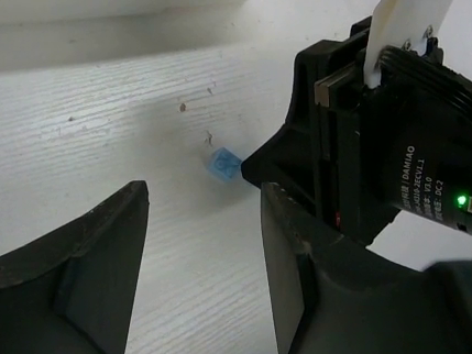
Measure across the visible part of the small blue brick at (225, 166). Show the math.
Physical size ~ 1.8 cm
Endpoints: (212, 157), (236, 173)
Apparent size = sqrt((236 - 212)**2 + (173 - 157)**2) = 29 px
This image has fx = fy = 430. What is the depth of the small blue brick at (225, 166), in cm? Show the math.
Depth = focal length * physical size / apparent size = 430 * 1.8 / 29 = 26.7 cm
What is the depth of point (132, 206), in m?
0.126
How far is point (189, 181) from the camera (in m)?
0.271
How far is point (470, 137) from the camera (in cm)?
15.7
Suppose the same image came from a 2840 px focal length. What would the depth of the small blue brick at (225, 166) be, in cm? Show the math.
Depth = focal length * physical size / apparent size = 2840 * 1.8 / 29 = 176.3 cm
